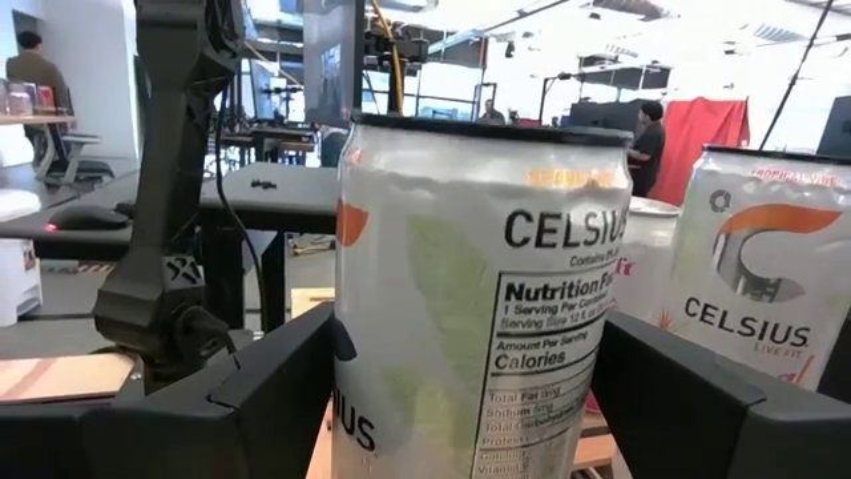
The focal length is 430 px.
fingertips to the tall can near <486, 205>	5.4cm
